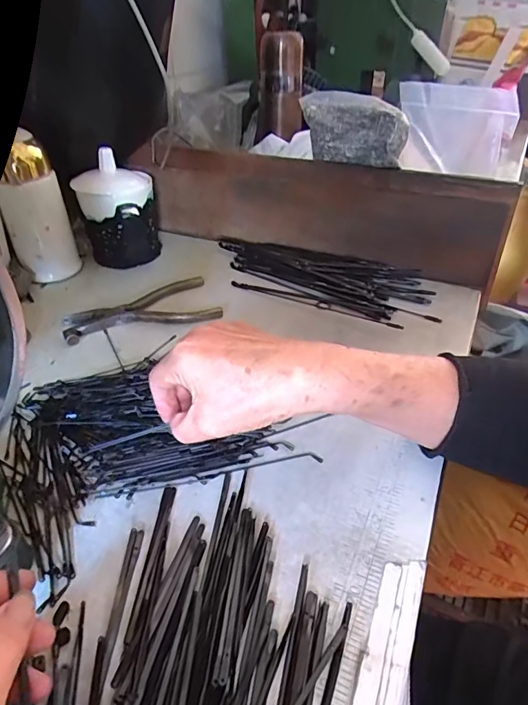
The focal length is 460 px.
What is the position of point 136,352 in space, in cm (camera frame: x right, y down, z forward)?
(-12.3, 0.0, 44.5)

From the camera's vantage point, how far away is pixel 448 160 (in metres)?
0.541

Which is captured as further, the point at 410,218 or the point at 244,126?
the point at 244,126

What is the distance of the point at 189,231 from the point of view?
65.6cm

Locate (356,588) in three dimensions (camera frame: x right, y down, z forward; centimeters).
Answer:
(5.3, 13.4, 26.2)

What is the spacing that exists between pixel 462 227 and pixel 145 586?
470mm

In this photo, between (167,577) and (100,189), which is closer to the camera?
(167,577)

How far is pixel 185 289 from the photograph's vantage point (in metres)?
0.522

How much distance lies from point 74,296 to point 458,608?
0.717m

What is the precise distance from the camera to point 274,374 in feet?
0.902

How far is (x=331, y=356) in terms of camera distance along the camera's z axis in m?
0.285

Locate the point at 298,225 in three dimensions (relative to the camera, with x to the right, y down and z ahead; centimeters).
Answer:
(4.2, -15.7, 57.4)

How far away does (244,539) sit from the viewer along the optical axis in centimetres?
28.3

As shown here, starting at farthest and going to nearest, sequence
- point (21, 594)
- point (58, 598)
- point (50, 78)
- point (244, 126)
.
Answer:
1. point (244, 126)
2. point (50, 78)
3. point (58, 598)
4. point (21, 594)

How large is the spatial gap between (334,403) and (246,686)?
15.1 centimetres

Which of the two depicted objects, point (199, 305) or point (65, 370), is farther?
point (199, 305)

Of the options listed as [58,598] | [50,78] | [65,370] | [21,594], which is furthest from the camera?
[50,78]

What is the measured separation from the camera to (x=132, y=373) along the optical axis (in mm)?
410

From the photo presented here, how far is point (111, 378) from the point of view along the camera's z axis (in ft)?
1.339

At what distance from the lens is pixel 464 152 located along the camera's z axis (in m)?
0.525

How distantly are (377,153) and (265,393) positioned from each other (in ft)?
1.170

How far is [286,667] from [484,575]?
0.524m

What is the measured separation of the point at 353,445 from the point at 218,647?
16.4cm
